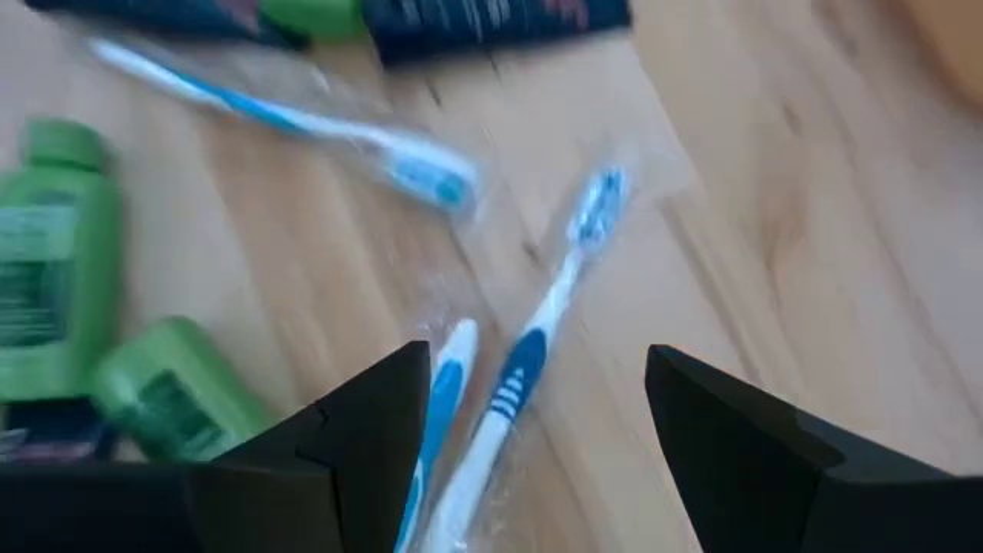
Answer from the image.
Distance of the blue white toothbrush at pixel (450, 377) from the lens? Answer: Close to 18.0 cm.
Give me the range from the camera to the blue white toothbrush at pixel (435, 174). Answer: Its depth is about 18.5 cm.
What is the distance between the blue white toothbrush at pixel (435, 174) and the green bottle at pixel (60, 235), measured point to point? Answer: Just about 13.1 cm.
